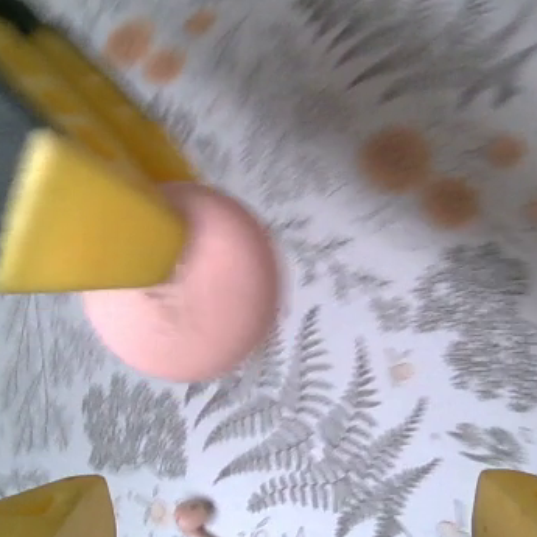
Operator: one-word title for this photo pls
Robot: Grasp
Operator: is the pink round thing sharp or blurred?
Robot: Blurred, looks like motion blur
Operator: Do I correct left or right to get aligned with the spot at (193, 290)?
Robot: Left.
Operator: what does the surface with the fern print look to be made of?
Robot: It looks like printed fabric, though a smooth printed sheet is possible too.
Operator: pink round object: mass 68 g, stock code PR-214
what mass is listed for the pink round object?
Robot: The pink round object's listed mass is 68 g.
